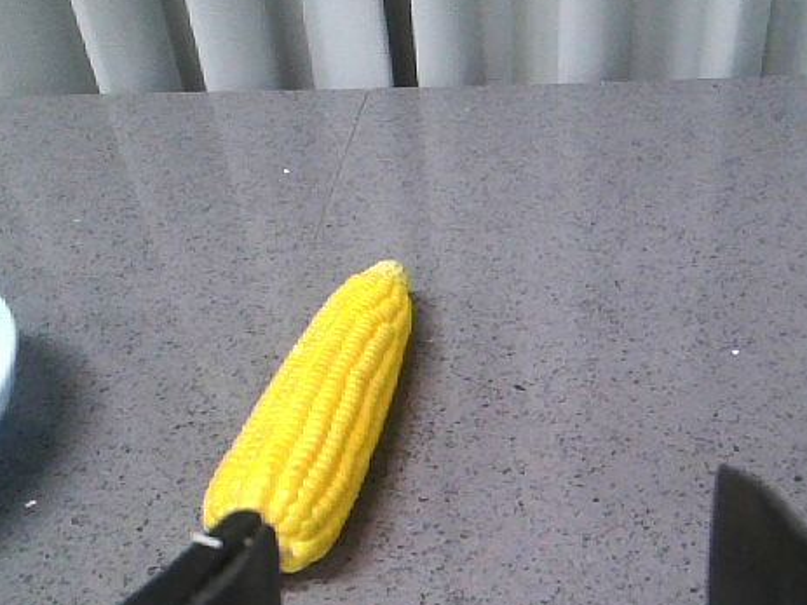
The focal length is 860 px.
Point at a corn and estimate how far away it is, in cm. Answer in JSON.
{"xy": [297, 462], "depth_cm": 30.5}
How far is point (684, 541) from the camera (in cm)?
32.7
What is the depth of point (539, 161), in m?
0.575
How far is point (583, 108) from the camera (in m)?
0.636
